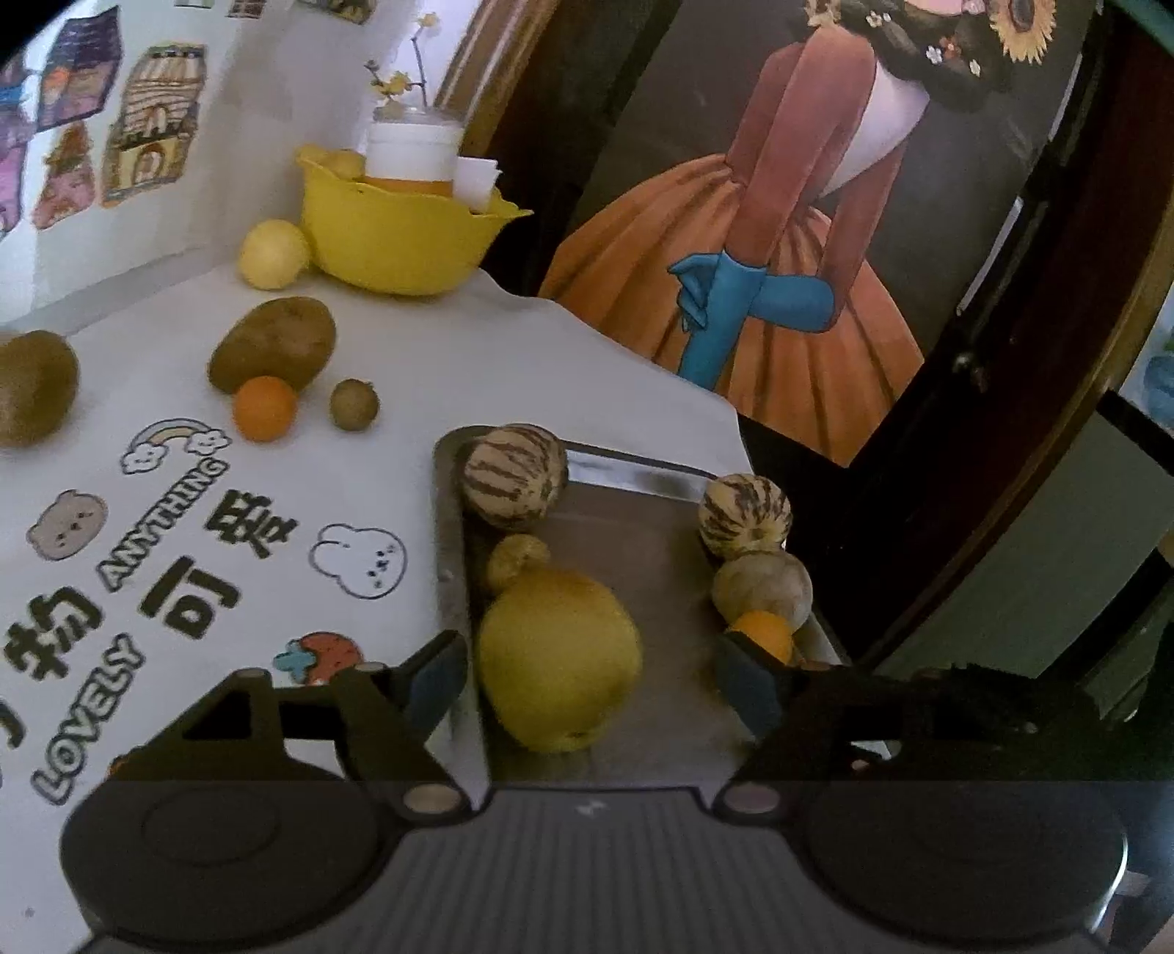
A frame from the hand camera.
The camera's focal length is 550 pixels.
Prompt: On a mirror-reversed display of this view, which side of the big yellow fruit at [556, 641] would the potato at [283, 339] show up on, left or right?
Response: Right

Prompt: Which sits closer to the frame's left border: the big yellow fruit at [556, 641] or the kiwi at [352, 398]?
Response: The kiwi

Prompt: If I'm setting the kiwi down, will it need more room than the big yellow fruit at [556, 641]?
Response: No

Prompt: If you crop this photo from the top edge downward, is the big yellow fruit at [556, 641] the last of the two to be cut away, compared with the kiwi?
Response: Yes

Prompt: If the kiwi were perfectly sharp in this shot, would any blur on the big yellow fruit at [556, 641] come from it being in front of the focus or behind the focus?
Response: In front of the focus

Prompt: Which way should I slide the picture under the crop box to centre the potato, left or right?
Response: Right

